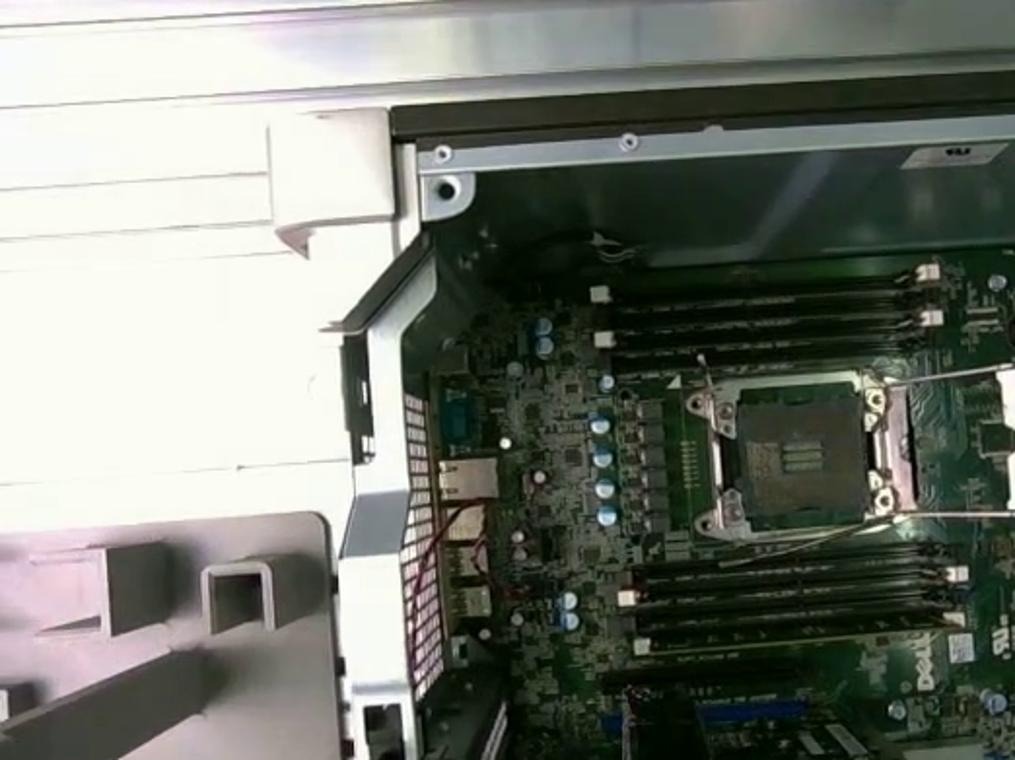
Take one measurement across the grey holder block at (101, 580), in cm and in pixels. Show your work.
Actual span ≈ 3.7 cm
Endpoints: (99, 549), (106, 636)
Span in the image = √((106 − 99)² + (636 − 549)²) = 87 px
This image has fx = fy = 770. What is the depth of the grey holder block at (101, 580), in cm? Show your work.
Depth = focal length × actual span ÷ span in the image = 770 × 3.7 ÷ 87 = 32.7 cm
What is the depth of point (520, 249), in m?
0.310
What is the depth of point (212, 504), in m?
0.369
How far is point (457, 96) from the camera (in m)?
0.371
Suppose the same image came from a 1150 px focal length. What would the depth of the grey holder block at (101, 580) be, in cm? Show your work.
Depth = focal length × actual span ÷ span in the image = 1150 × 3.7 ÷ 87 = 48.9 cm
